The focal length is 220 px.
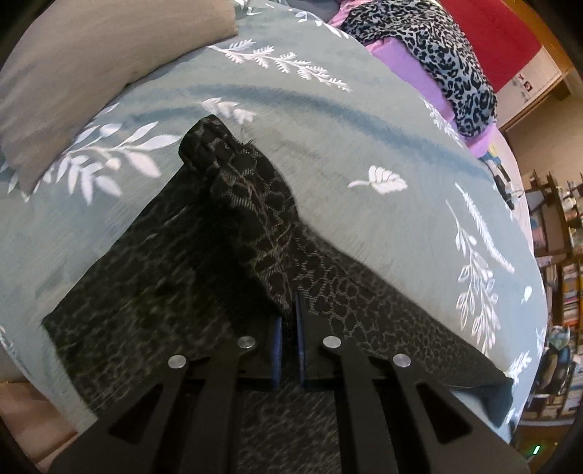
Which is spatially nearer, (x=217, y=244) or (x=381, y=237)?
(x=217, y=244)

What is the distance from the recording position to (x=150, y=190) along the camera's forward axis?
179 millimetres

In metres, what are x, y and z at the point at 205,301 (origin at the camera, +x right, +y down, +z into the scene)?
(-0.065, 0.047, 0.162)

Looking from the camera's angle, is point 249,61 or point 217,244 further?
point 249,61

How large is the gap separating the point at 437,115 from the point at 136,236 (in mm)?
564

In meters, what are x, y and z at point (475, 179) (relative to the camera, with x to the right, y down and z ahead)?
(0.413, -0.136, 0.352)

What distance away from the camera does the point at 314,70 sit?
0.932 feet

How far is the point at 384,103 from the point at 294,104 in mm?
173

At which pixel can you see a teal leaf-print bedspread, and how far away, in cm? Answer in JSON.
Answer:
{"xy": [328, 145], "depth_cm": 25.2}

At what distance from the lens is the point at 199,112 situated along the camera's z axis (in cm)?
21.0

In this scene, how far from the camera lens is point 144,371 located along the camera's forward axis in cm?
12.7

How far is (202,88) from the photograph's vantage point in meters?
0.218

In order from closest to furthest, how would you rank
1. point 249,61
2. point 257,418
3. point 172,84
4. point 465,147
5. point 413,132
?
1. point 257,418
2. point 172,84
3. point 249,61
4. point 413,132
5. point 465,147

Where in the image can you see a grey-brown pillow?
(84, 73)

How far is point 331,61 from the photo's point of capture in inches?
11.86

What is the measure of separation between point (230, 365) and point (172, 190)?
0.539 feet

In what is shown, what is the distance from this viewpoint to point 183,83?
0.213 m

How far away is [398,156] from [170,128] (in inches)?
12.21

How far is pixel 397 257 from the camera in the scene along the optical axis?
246 mm
